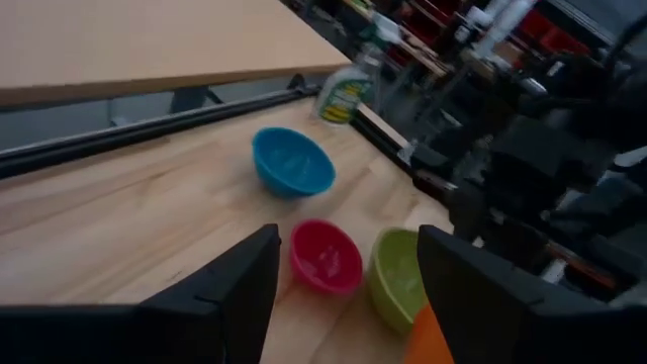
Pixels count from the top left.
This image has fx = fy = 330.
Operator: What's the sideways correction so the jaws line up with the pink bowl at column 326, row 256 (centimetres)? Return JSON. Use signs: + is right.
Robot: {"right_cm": -1.1}
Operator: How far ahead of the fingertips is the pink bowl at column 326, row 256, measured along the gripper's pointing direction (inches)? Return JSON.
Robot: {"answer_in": 13.1}
